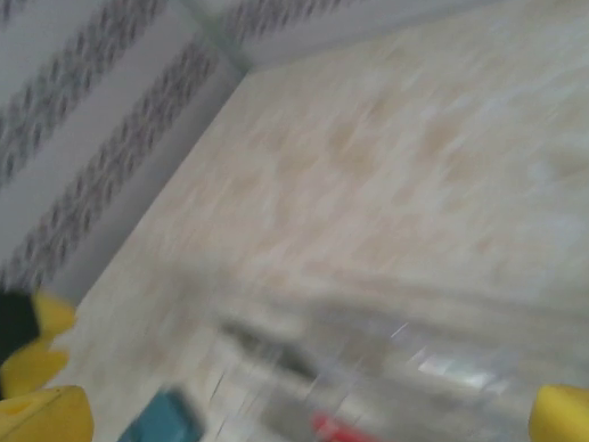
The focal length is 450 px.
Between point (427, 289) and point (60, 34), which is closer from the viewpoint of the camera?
point (427, 289)

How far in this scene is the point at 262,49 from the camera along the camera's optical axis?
0.827m

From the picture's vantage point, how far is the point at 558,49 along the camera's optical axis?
0.397 m

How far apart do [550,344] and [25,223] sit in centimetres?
70.0

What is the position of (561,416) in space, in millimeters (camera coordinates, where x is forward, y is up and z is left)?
(80, -37, -50)

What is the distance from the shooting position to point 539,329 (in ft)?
0.853

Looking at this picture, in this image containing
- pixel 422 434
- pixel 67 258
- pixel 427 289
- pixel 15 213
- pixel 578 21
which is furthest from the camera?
pixel 67 258

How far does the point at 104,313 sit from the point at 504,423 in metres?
0.525

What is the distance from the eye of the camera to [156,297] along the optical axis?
54.9cm

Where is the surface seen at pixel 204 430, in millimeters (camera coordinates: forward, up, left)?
(370, -175, 75)

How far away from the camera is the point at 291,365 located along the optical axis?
0.358 metres

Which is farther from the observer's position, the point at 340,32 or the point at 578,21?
the point at 340,32

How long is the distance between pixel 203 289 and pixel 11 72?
45.0 centimetres

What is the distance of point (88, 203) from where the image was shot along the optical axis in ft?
2.418

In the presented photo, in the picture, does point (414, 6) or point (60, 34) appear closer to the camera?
point (414, 6)

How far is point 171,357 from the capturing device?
459 millimetres

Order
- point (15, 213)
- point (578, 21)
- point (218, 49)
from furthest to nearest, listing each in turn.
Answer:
point (218, 49)
point (15, 213)
point (578, 21)

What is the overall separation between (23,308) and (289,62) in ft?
1.900

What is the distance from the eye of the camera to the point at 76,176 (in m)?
0.724

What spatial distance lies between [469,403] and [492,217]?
14.0 centimetres

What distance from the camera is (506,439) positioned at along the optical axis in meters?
0.235

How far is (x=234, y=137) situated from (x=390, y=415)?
1.709ft

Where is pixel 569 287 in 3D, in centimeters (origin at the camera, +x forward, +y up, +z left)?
(26.5, -4.1, -16.7)
